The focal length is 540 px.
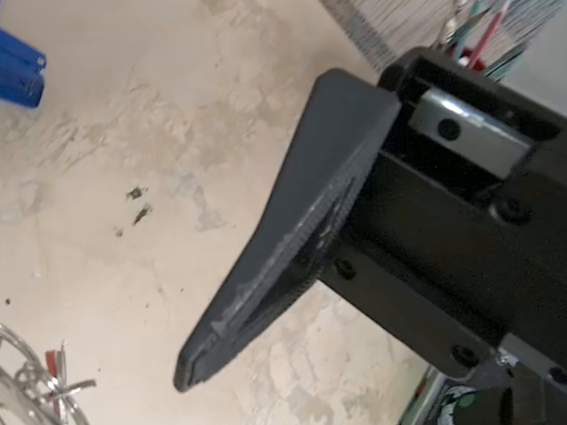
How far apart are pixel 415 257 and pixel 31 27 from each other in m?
0.415

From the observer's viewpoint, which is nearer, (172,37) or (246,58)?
(172,37)

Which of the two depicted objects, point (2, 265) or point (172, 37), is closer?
point (2, 265)

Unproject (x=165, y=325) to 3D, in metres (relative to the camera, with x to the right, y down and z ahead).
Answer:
(-0.098, 0.086, 0.425)

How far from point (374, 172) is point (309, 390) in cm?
35.2

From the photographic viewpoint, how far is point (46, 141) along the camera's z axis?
1.382 feet

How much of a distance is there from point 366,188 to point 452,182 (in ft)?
0.074

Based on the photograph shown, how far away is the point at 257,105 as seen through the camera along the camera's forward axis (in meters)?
0.570

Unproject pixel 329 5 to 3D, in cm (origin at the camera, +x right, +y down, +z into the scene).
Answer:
(4.8, -24.8, 75.0)

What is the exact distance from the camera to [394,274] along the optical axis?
0.567 ft

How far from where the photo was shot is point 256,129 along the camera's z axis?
557 mm

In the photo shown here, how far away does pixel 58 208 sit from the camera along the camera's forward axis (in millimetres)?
406

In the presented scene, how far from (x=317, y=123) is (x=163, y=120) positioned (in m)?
0.383

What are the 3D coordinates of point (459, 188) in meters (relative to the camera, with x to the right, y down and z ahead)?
(0.045, -0.006, 0.163)

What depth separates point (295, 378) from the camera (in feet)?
1.568

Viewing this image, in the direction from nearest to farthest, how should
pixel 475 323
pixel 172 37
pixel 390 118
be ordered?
pixel 390 118
pixel 475 323
pixel 172 37

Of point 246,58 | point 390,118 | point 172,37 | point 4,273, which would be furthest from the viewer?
point 246,58

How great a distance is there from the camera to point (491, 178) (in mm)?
161

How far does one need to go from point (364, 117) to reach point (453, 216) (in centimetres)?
4.0

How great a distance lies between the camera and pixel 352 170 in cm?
13.9

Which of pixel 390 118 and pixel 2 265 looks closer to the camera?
pixel 390 118

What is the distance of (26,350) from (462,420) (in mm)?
393

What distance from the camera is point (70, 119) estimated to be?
17.36 inches
